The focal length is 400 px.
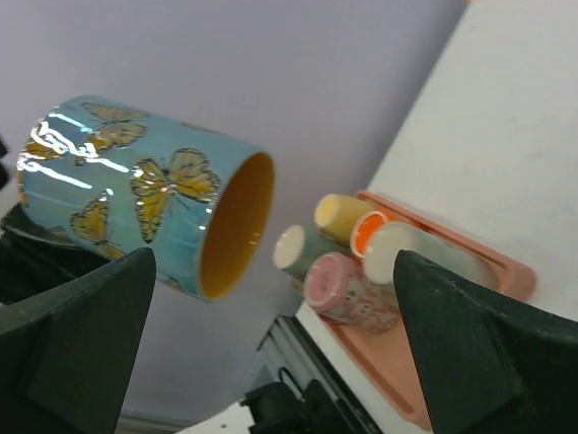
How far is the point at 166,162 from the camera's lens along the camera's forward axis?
18.5 cm

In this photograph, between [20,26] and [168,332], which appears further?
[168,332]

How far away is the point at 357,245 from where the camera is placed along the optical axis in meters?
0.570

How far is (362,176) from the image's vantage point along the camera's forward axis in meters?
0.817

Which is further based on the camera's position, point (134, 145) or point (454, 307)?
point (134, 145)

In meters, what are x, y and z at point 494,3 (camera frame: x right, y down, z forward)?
(0.361, -0.375, 0.689)

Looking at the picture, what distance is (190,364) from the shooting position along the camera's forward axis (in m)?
0.813

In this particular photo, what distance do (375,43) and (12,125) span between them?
627 mm

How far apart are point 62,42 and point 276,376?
67.0 cm

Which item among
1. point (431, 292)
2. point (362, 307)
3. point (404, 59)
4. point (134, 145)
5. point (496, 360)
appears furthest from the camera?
point (404, 59)

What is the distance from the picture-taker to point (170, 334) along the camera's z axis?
0.776m

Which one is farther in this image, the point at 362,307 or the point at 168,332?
the point at 168,332

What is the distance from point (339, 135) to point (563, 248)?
1.429 ft

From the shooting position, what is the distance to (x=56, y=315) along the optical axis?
3.24 inches

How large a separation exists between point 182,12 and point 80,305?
636mm

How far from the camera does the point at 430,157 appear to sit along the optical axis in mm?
666

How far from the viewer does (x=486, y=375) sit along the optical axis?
0.085 m

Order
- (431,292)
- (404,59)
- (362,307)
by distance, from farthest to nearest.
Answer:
(404,59) → (362,307) → (431,292)

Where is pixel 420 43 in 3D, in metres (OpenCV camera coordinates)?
(0.257, -0.341, 0.773)

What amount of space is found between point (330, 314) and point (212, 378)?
1.400ft

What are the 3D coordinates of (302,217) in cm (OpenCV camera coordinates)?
(2.7, 0.1, 79.9)

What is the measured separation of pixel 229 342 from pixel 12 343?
80.0cm

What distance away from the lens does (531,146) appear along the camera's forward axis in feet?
1.703
